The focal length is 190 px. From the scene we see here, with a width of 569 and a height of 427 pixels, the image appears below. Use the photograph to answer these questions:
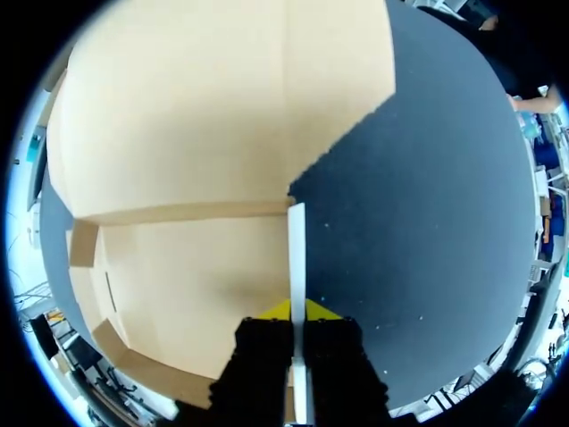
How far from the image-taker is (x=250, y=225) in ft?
0.361

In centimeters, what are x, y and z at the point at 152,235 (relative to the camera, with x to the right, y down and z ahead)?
(-10.0, 1.4, 11.4)

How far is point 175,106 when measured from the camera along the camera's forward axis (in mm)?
117

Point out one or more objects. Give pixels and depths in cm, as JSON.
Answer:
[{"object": "upright white side wall", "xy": [297, 254], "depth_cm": 7.9}]

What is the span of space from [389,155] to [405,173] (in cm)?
1.7

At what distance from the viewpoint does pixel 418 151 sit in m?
0.106

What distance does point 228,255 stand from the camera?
110 mm

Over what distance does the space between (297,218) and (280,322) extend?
4.5cm

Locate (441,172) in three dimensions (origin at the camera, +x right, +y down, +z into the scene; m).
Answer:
(0.120, -0.035, 0.104)

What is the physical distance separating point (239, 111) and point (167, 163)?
2.51 inches

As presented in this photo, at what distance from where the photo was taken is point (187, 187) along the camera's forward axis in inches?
4.46

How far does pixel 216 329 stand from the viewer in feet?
0.357

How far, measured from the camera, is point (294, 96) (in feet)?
0.366

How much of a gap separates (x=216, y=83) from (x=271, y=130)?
6.9cm

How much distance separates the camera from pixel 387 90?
109 millimetres
